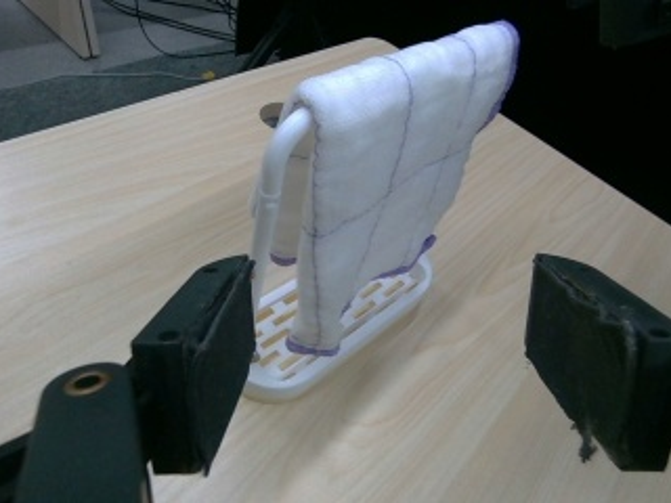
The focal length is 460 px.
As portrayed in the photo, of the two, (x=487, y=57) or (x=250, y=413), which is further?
(x=250, y=413)

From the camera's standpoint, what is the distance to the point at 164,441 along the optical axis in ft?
0.23

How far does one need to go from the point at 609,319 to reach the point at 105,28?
6.399 ft

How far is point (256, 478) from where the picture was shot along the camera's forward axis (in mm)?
247

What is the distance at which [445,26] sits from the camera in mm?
1126

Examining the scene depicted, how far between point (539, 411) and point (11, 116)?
1483mm

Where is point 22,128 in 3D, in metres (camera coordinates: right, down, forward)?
(-0.839, -0.329, 1.243)

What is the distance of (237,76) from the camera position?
0.49 meters

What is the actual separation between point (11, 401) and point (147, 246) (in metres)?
0.12

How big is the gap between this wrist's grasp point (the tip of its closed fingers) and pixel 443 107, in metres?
0.10

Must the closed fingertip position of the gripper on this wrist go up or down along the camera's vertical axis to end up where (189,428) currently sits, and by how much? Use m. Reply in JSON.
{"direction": "down", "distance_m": 0.020}

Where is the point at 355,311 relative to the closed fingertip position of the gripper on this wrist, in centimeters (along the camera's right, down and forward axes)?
(-0.1, 3.5, 20.3)

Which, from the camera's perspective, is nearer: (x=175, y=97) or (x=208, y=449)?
(x=208, y=449)

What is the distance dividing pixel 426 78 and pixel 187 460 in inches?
5.67

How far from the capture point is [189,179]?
38.0 cm

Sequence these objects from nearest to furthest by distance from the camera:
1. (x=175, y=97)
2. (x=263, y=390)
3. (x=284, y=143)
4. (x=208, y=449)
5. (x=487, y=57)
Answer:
(x=208, y=449) < (x=284, y=143) < (x=487, y=57) < (x=263, y=390) < (x=175, y=97)

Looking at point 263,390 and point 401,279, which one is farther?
point 401,279

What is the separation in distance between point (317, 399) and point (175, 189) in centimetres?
20.4

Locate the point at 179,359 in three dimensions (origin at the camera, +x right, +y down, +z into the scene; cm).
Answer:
(-2.2, 1.6, 6.6)

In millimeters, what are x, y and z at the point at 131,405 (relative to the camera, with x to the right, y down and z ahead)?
(-27, 20, 61)

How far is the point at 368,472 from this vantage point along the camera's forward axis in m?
0.26

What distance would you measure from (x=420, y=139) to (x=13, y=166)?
32.4cm

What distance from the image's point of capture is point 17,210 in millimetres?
326

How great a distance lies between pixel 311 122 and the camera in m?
0.14

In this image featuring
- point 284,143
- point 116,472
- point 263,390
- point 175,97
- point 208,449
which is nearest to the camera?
point 116,472

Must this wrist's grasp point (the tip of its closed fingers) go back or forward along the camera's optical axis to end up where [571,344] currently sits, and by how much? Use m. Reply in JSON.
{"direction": "back", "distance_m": 0.033}

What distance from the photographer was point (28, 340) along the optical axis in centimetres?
27.0
